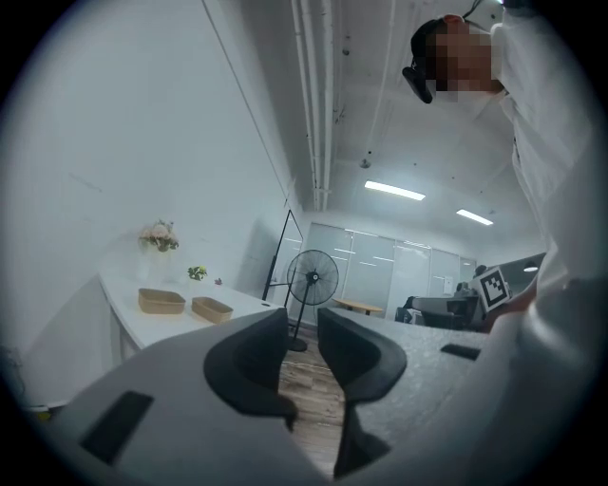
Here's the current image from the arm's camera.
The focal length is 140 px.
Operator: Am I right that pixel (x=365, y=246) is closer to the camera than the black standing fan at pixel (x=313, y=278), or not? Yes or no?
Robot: No.
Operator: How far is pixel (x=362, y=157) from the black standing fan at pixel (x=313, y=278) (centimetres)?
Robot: The distance is about 296.0 centimetres.
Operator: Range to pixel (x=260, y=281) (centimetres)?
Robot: Looks like 204.7 centimetres.
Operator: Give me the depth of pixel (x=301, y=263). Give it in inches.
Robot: It's about 84.4 inches away.
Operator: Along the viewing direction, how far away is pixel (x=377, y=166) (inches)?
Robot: Somewhere near 118.1 inches.
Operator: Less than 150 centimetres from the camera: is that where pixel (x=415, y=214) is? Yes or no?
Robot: No.
